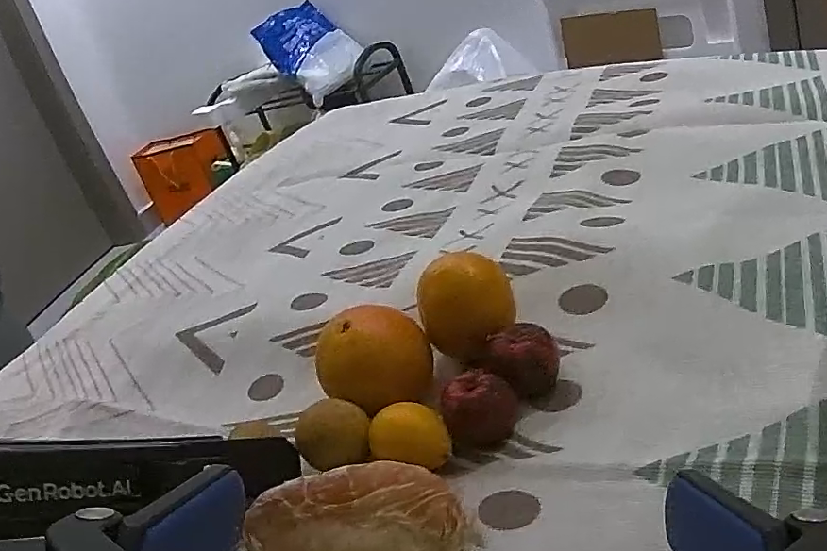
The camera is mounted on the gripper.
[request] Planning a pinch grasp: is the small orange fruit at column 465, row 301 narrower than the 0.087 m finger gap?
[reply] Yes
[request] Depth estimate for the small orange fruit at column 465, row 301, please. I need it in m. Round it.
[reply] 0.24
